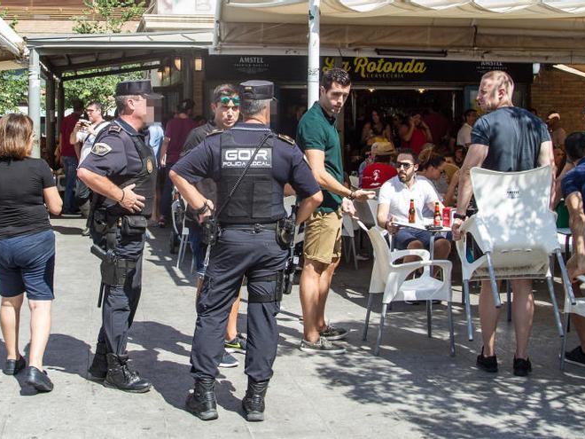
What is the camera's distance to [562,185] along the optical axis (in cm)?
627

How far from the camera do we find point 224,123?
6.07 meters

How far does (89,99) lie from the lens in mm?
29314

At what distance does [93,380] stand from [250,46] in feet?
17.3

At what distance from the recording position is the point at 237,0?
28.5 feet

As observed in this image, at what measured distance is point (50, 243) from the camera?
5609 mm

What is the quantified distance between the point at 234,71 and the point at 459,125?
14.0 ft

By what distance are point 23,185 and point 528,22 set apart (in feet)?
22.1

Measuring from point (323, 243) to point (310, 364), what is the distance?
2.81 feet

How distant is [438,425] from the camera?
499 centimetres

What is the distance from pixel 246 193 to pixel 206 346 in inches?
34.4

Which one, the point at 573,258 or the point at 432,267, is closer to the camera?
the point at 573,258

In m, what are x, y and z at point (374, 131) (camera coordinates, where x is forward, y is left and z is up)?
(15.09, -1.37, 1.47)

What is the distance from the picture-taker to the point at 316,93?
25.6ft

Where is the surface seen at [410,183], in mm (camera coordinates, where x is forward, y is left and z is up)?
(8342, -1093, 336)

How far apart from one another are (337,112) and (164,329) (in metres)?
2.24

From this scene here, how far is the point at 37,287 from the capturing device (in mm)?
5525

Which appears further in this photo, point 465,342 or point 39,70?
point 39,70

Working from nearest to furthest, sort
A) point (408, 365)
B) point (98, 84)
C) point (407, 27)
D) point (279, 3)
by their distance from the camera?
point (408, 365)
point (279, 3)
point (407, 27)
point (98, 84)

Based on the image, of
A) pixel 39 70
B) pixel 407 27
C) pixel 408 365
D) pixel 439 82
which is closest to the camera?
pixel 408 365

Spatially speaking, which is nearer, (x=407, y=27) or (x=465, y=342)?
(x=465, y=342)

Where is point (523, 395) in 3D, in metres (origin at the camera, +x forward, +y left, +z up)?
(5.55, -1.42, -1.08)

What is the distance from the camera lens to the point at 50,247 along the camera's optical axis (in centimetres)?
560
